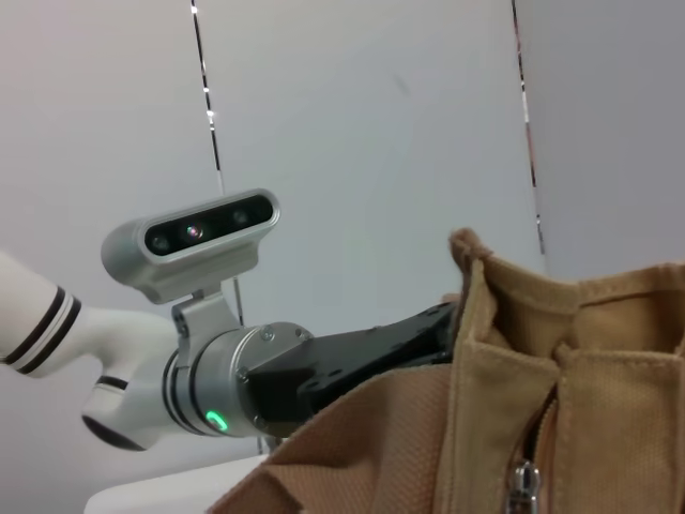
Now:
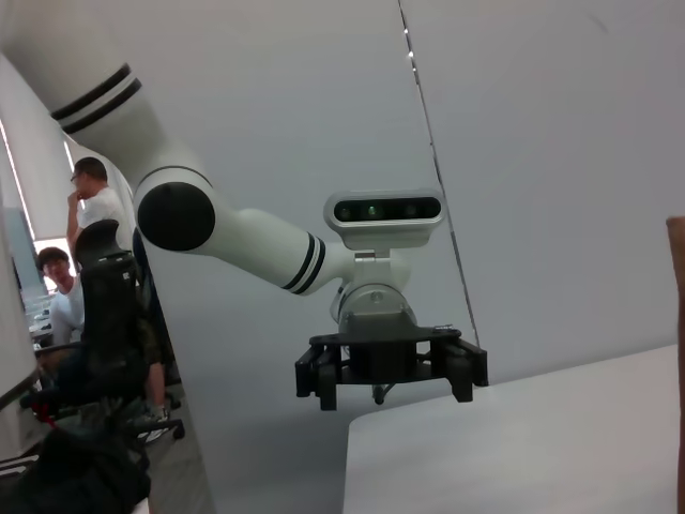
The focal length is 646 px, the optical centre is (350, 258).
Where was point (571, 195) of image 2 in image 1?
[360, 252]
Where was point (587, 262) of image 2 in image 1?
[371, 324]
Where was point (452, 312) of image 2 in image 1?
hidden
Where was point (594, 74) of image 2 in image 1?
[390, 132]
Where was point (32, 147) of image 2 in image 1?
out of view
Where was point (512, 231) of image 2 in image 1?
[297, 285]
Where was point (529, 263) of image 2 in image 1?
[313, 321]
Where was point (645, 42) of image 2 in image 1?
[441, 108]
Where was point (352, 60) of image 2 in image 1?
[133, 74]
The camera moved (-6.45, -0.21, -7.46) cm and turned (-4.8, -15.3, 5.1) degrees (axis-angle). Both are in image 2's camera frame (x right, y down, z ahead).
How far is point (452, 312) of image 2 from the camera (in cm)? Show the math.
Same point in image 1: hidden, so can't triangulate
Depth ≈ 84.5 cm
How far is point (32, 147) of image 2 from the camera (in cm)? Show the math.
Same point in image 1: out of view, so can't triangulate
Depth ≈ 539.0 cm
